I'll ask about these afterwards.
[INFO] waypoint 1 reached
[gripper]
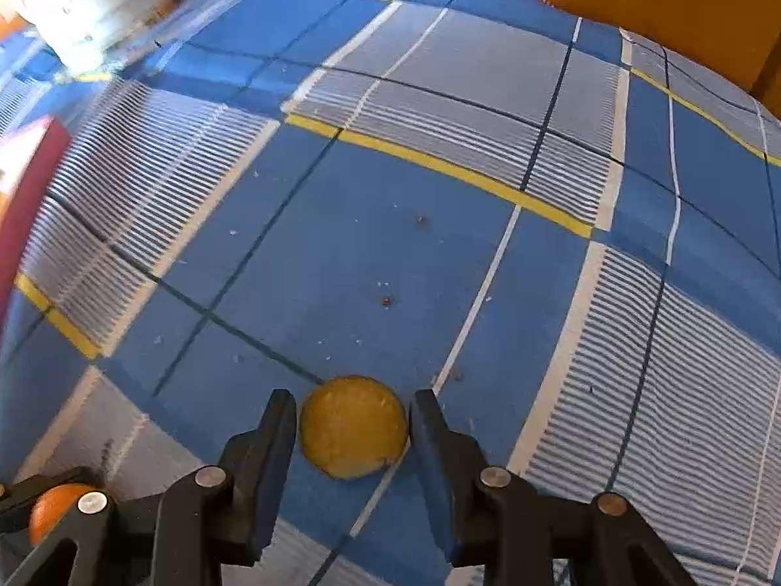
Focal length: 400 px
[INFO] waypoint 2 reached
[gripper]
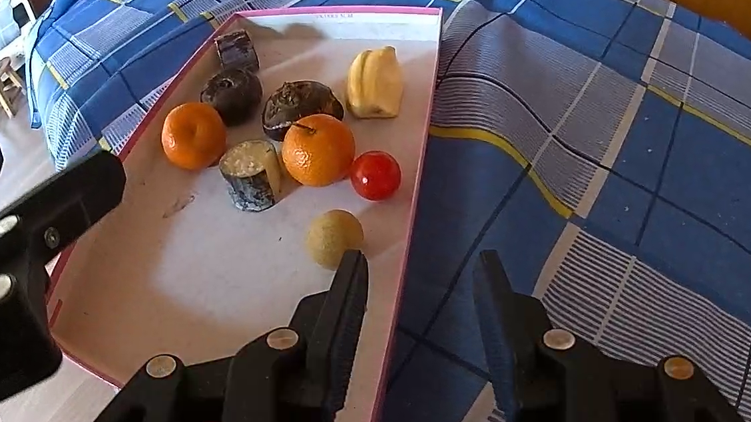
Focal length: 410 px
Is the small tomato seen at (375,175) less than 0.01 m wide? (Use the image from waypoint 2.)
No.
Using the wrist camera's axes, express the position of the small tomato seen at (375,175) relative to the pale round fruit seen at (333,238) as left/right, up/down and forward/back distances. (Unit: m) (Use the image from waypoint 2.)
0.017 right, 0.027 up, 0.026 forward
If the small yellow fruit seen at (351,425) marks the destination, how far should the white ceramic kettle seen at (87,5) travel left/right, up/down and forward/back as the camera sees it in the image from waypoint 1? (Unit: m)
0.242 right, 0.298 down, 0.133 back
